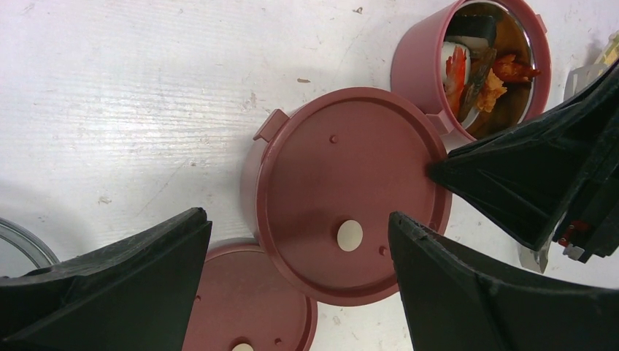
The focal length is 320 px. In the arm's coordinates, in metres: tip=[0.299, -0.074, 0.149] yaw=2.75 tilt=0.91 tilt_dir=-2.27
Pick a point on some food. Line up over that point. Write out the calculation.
Food: pixel (493, 89)
Where the gripper would land: (270, 203)
Error right in the picture ≈ 0.242 m
Error up in the picture ≈ 0.103 m
Picture right, in the arm's axes = (cos(yaw), sin(yaw)) = (cos(2.75), sin(2.75)) = (-0.924, 0.382)
Picture up, in the arm's axes = (-sin(yaw), cos(yaw)) = (-0.382, -0.924)
Move = error right × picture right + error up × picture up = 0.242 × (-0.924, 0.382) + 0.103 × (-0.382, -0.924) = (-0.263, -0.003) m
Target = tip + move = (0.299, -0.074) + (-0.263, -0.003) = (0.036, -0.077) m
Distance to move = √((-0.263)² + (-0.003)²) = 0.263 m
Lined up already (within 0.02 m)? 0.263 ≥ 0.02, so no
